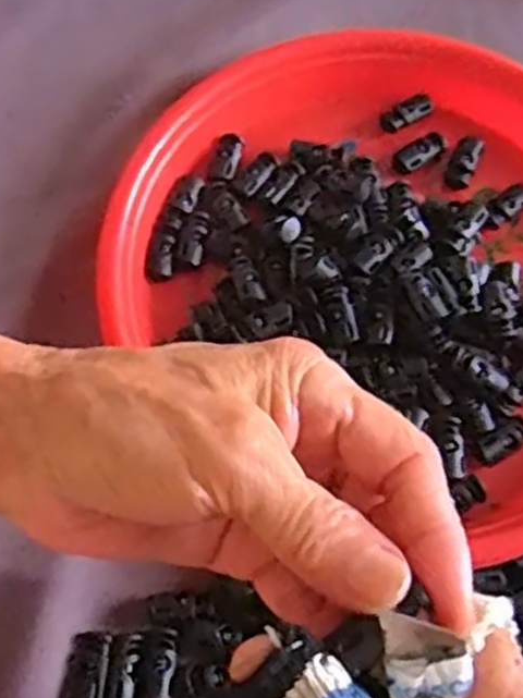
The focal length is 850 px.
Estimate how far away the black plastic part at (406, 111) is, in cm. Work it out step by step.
Edges: (379, 125), (432, 101)
True size ≈ 2.9 cm
Apparent size = sqrt((432 - 379)^2 + (125 - 101)^2) = 58 px
Distance from the camera = focal length * true size / apparent size = 850 * 2.9 / 58 = 42.5 cm
